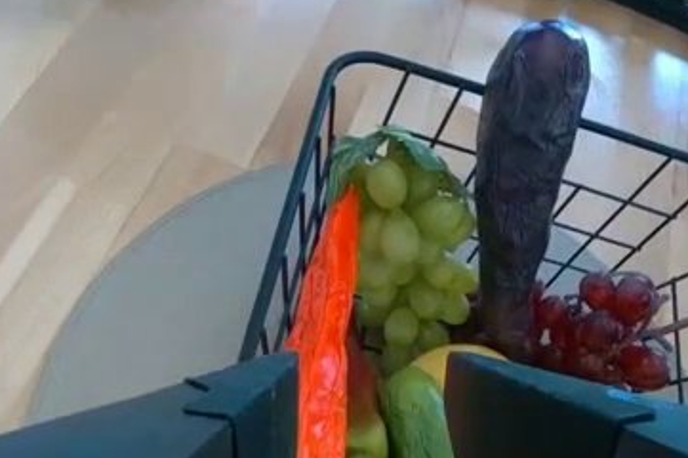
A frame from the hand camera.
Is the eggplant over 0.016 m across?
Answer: yep
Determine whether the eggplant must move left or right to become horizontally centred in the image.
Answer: left
